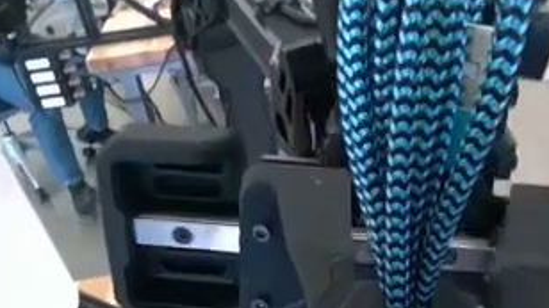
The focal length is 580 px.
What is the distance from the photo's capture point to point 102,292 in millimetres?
820

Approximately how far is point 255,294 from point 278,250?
0.017 m

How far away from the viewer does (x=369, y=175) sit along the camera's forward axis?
0.096m

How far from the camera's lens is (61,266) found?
57.4cm

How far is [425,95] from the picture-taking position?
89 millimetres

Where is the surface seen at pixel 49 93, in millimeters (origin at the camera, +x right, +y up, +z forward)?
(-716, 189, 1999)

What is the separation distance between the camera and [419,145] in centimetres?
9.1

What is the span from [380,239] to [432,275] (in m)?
0.011

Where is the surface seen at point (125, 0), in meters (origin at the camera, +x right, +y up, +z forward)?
(-0.492, 0.512, 2.095)

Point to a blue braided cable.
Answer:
[410, 52]

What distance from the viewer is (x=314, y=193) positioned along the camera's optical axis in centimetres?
15.4

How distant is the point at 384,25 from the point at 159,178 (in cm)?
10.7

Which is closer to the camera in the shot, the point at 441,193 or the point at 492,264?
the point at 441,193

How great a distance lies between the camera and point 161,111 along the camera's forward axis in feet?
7.187

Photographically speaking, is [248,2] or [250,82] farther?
[250,82]

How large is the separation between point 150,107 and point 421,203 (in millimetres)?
1899

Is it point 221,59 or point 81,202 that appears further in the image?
point 81,202

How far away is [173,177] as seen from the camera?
180 millimetres
